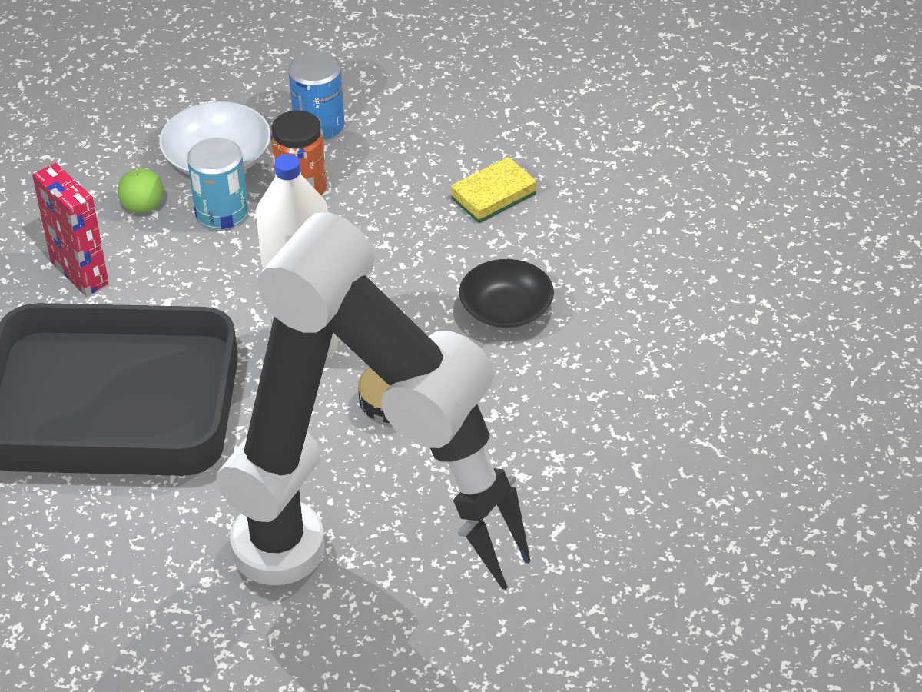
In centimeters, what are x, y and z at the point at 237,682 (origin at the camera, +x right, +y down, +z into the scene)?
(-25.3, 38.1, 241.1)

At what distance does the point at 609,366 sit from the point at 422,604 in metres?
0.448

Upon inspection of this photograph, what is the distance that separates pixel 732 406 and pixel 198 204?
0.783 m

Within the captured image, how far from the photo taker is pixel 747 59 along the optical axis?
3179mm

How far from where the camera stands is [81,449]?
2.599 metres

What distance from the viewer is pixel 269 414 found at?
2.302 m

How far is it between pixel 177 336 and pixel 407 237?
35.3 centimetres

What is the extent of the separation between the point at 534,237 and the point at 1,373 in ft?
2.415

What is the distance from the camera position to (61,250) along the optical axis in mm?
2833

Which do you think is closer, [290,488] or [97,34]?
[290,488]

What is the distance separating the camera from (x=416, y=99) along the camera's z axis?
123.02 inches

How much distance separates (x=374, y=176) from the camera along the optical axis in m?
3.008

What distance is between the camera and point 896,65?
316.3cm

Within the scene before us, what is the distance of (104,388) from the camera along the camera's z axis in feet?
8.943

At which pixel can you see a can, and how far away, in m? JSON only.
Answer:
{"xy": [318, 90], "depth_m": 2.992}

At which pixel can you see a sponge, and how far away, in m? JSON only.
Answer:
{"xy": [493, 189], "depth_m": 2.946}

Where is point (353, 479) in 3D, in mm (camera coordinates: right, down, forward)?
(-133, 164, 2618)

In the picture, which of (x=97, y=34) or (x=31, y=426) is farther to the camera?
(x=97, y=34)

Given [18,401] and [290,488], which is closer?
[290,488]
